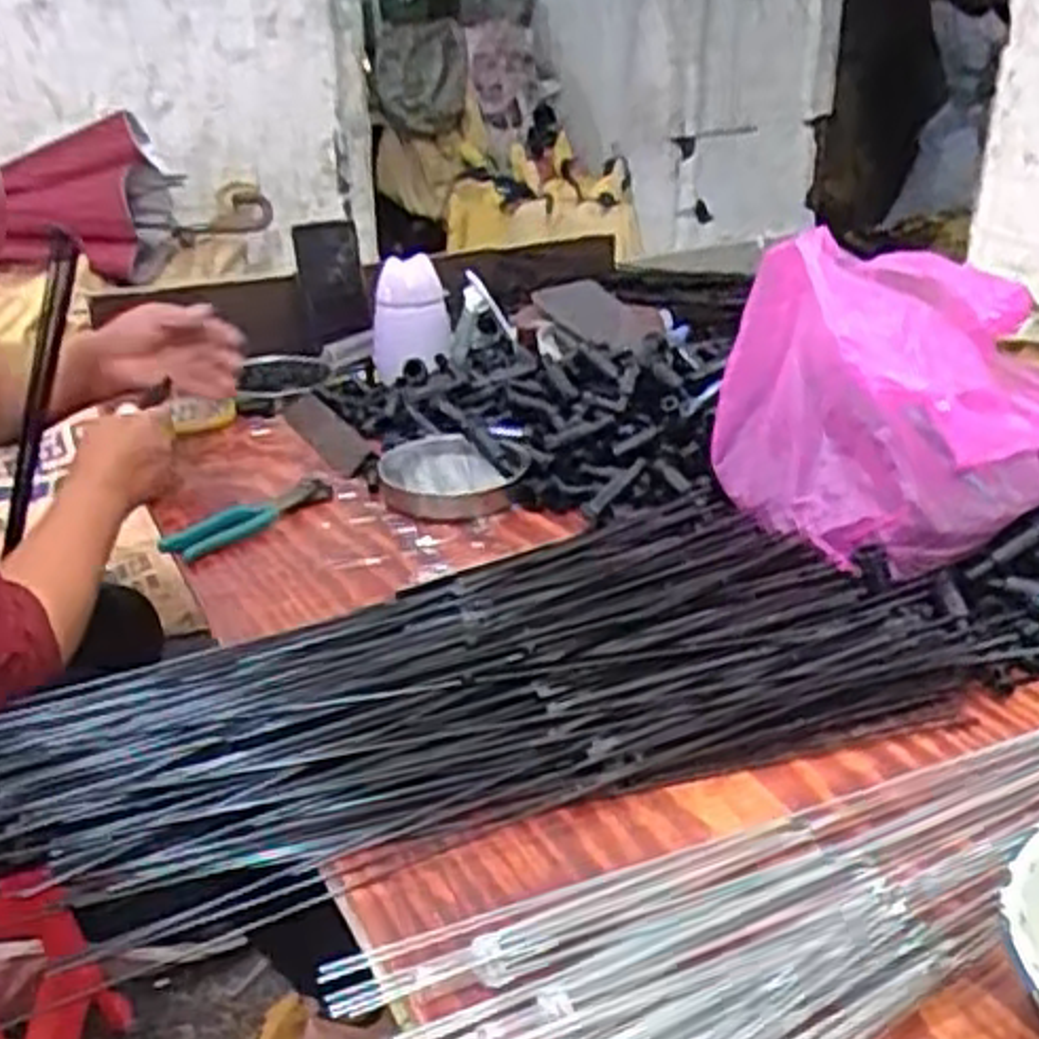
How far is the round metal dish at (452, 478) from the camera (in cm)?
102.1
